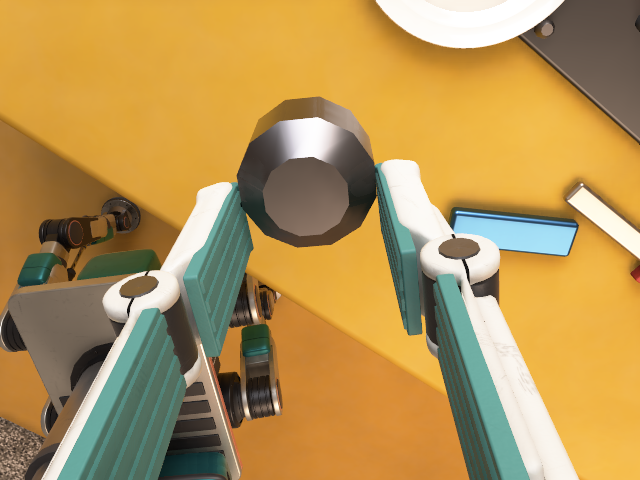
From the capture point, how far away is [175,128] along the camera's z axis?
1.834 feet

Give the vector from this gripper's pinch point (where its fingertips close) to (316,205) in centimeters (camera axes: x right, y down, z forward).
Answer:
(0.2, -0.8, 0.2)

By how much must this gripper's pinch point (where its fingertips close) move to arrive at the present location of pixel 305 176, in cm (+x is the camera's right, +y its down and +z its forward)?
(-0.1, -1.6, -0.3)

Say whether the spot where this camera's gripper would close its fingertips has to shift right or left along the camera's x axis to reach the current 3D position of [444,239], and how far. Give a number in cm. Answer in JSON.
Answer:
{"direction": "right", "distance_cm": 3.1}

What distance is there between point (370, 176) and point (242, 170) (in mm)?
39

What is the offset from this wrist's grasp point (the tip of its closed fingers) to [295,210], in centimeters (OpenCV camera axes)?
(-0.4, -0.7, 0.2)

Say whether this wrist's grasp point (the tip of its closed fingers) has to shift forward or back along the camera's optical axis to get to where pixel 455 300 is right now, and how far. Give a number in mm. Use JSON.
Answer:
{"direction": "back", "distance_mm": 62}

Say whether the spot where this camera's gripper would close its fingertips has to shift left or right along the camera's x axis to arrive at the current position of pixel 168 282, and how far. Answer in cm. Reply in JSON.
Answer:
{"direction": "left", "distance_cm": 3.1}

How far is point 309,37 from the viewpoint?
519 millimetres

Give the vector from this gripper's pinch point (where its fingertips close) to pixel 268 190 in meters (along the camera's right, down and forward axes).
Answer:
(-0.012, -0.012, -0.001)

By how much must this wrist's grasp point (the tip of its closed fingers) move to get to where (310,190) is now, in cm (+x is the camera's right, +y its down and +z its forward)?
(0.0, -1.2, -0.1)

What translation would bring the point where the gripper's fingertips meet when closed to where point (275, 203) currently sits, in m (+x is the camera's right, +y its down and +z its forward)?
(-0.010, -0.009, 0.001)

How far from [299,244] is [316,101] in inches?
1.82

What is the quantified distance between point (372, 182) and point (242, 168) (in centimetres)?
4.0

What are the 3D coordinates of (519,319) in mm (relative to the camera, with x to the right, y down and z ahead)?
(225, 90, 656)

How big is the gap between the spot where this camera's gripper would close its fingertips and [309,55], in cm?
39.0

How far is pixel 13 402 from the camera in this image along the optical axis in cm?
179.0

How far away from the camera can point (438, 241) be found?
130mm

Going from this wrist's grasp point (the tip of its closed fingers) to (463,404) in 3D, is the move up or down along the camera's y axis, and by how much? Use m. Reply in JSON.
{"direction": "down", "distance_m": 0.030}

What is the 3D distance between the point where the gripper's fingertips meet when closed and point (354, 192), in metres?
0.018
